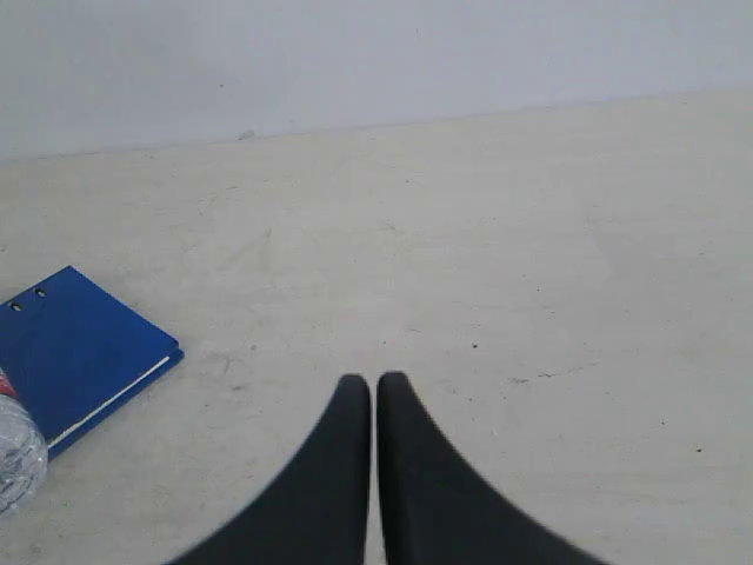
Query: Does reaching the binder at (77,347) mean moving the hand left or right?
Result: Left
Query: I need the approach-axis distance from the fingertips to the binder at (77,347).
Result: About 25.4 centimetres
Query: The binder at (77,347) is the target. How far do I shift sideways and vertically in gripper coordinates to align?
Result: 20.2 centimetres to the left and 12.3 centimetres down
